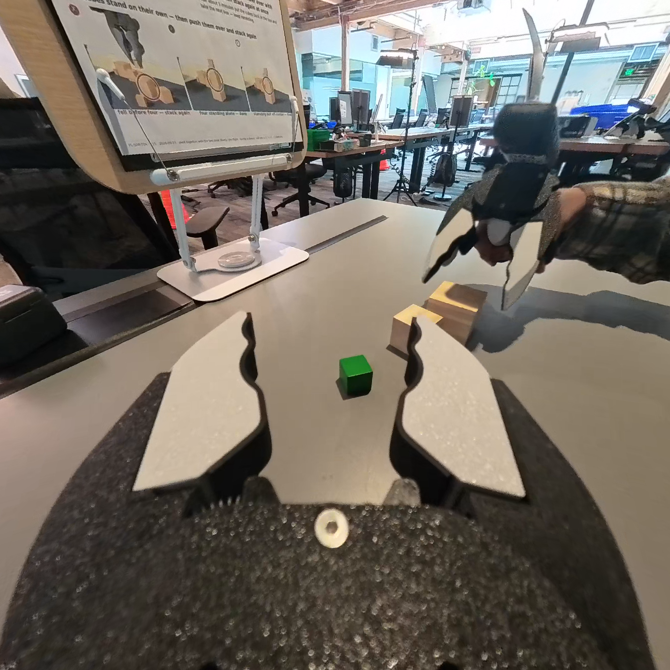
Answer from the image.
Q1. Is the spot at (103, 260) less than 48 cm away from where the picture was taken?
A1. No

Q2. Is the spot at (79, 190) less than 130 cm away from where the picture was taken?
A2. Yes

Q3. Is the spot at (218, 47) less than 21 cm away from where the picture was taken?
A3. No

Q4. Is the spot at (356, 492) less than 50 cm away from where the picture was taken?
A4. Yes

